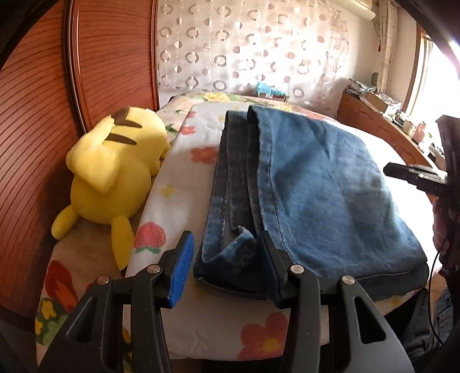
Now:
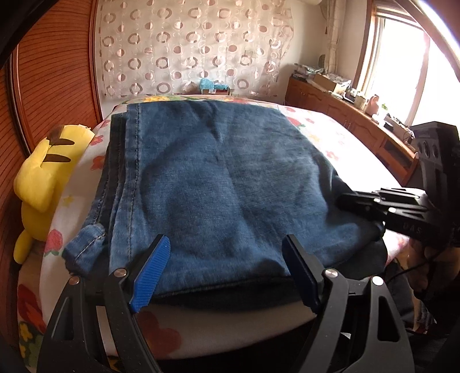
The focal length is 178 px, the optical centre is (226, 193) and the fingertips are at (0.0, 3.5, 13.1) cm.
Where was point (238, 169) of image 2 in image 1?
[347, 189]
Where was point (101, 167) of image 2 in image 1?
[206, 162]
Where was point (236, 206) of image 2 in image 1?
[351, 220]
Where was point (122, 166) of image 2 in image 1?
[245, 166]
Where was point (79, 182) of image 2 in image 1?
[179, 173]
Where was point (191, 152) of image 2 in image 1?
[314, 167]
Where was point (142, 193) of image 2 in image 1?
[283, 199]
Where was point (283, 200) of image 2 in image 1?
[378, 221]
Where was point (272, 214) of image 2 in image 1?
[373, 230]
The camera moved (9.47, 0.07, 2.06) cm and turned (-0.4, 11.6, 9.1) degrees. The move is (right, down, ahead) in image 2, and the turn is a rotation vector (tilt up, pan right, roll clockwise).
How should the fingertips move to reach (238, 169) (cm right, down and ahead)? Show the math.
In image 1: (347, 189)
Lens distortion: too large to triangulate
Depth ≈ 18.0 cm
Right of the camera = (x − centre x) × depth ÷ focal length = (238 − 226) × 18.0 ÷ 178 = 1.2 cm
Down from the camera = (y − centre y) × depth ÷ focal length = (169 − 193) × 18.0 ÷ 178 = -2.4 cm
From the fingertips = (right, down, depth) − fingertips = (1.2, -2.4, 18.0) − (0.0, 3.5, 13.1) = (1.2, -5.9, 4.9) cm
Between the fingers? no
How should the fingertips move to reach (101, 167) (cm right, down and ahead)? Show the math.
In image 1: (206, 162)
Lens distortion: too large to triangulate
Depth ≈ 20.3 cm
Right of the camera ≈ -17.5 cm
Down from the camera ≈ -3.5 cm
From the fingertips = (right, down, depth) − fingertips = (-17.5, -3.5, 20.3) − (0.0, 3.5, 13.1) = (-17.5, -7.0, 7.2) cm
Between the fingers? no
